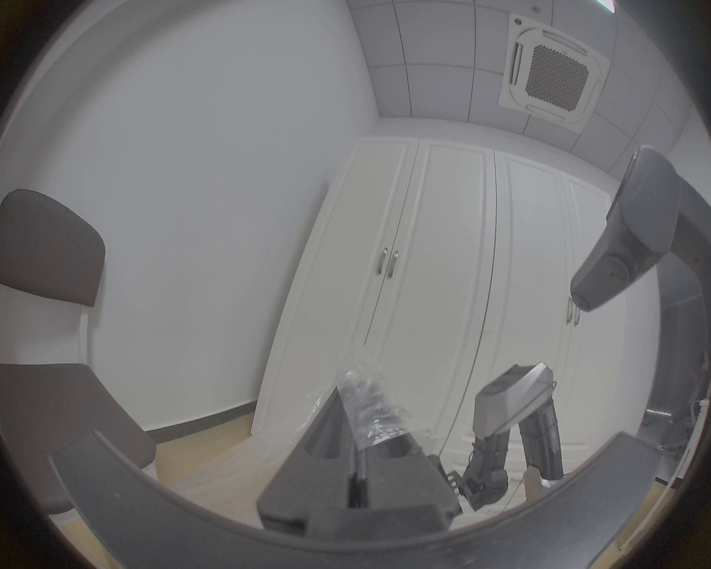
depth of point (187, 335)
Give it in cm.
59.0 cm
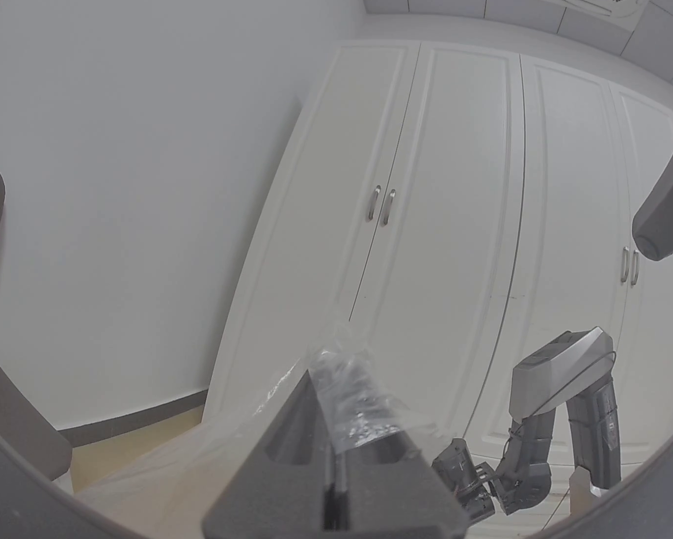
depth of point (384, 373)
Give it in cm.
66.8 cm
